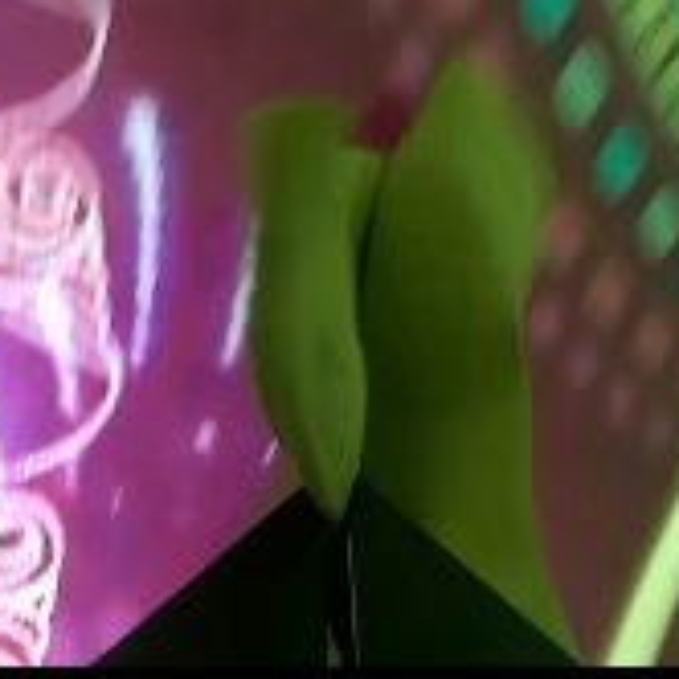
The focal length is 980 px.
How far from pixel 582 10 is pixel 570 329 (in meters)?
0.12

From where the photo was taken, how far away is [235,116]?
299 millimetres

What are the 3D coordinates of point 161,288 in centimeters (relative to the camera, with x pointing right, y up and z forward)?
(-5.1, 1.5, 28.3)

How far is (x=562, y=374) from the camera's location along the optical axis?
366 mm

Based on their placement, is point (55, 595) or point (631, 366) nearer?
point (55, 595)

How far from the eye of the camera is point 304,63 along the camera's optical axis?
0.31 m

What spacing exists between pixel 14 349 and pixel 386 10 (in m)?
0.17

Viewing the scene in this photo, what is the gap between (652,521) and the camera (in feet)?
1.27

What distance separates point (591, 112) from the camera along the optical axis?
381mm

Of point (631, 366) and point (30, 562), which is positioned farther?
point (631, 366)

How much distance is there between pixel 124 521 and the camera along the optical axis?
0.897ft

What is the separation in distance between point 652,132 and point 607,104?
0.03m

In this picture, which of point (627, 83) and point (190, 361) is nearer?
point (190, 361)

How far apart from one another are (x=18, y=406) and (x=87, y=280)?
0.04 m

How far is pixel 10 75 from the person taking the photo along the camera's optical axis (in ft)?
0.85

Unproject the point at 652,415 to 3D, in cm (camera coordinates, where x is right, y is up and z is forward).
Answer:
(12.3, -3.0, 39.1)

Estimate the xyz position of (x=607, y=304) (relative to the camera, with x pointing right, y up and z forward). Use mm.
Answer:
(102, 13, 380)

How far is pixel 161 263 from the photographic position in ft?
0.93

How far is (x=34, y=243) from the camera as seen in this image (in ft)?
0.86
